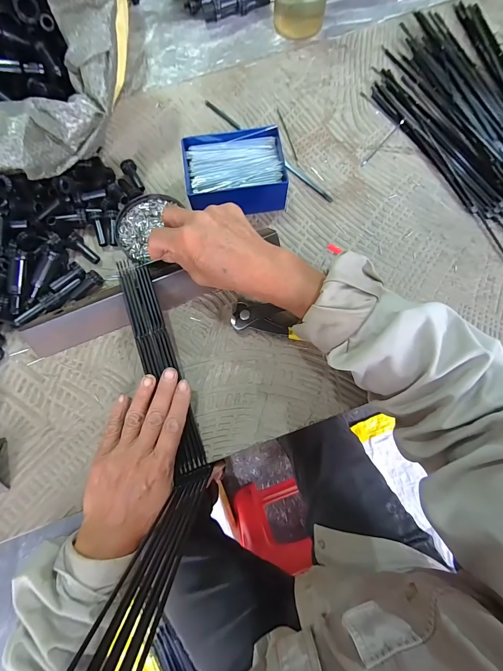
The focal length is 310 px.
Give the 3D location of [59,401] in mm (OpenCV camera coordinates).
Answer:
(-199, 68, 321)

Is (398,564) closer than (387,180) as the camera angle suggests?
No

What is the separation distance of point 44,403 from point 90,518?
12.6cm

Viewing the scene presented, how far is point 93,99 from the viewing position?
31.2 centimetres

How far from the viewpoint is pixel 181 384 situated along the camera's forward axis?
0.298 m

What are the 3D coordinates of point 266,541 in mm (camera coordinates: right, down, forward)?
(33, 459, 688)

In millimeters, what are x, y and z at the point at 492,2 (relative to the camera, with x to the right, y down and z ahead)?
(360, -496, 461)

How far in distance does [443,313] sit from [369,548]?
0.368 metres

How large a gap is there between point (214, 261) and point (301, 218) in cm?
15.8

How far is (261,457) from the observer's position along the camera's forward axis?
107.0cm

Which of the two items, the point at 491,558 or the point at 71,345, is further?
the point at 71,345

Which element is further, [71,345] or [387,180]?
[387,180]

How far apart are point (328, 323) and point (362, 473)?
0.338 metres

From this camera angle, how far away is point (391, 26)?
436mm

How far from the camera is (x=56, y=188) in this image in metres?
0.344

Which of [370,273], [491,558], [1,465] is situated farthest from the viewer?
[1,465]

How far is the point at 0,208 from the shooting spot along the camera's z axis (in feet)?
1.044

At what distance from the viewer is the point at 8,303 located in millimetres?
319

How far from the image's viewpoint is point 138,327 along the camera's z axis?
312mm

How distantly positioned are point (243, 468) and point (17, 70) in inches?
41.39

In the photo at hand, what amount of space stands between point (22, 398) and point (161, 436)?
161 mm

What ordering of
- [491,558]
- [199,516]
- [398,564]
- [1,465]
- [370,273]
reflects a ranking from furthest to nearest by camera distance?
[199,516] > [398,564] > [1,465] > [370,273] > [491,558]

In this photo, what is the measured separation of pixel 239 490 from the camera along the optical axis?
1.025 meters
